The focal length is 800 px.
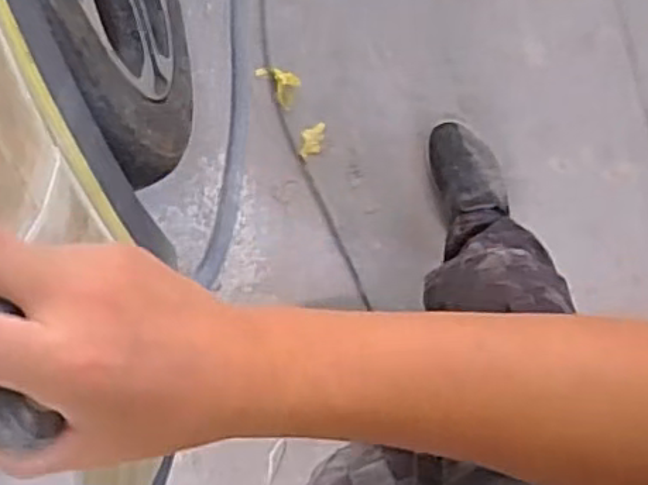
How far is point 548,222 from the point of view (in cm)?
122.8

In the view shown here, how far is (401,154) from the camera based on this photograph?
1.19 meters

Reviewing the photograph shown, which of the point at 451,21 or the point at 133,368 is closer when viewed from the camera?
the point at 133,368

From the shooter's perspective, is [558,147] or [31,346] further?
[558,147]

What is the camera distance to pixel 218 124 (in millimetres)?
1183

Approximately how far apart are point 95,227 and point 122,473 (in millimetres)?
172

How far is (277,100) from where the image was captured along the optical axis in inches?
47.26

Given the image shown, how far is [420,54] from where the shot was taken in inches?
47.24

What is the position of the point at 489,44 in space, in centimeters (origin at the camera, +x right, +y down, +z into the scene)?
(24.9, -29.9, 117.8)

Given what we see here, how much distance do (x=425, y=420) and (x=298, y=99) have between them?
36.17 inches

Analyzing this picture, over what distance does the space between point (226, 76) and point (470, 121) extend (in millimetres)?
375

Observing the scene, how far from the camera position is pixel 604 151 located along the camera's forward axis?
4.002ft

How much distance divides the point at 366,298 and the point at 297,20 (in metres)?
0.44

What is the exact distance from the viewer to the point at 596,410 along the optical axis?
32.6 cm

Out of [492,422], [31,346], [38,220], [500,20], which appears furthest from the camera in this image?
[500,20]

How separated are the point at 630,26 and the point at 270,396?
1042 mm

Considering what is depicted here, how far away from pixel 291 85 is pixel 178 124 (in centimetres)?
31.5

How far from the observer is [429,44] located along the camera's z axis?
119.7 centimetres

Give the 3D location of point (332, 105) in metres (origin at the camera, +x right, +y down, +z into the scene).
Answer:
(0.013, -0.208, 1.192)

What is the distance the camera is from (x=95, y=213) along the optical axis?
539 millimetres

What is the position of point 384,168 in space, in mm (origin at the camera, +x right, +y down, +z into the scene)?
(93, -113, 1205)

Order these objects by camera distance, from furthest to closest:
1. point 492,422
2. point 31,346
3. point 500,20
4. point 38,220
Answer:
1. point 500,20
2. point 38,220
3. point 492,422
4. point 31,346

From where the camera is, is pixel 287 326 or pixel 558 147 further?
pixel 558 147
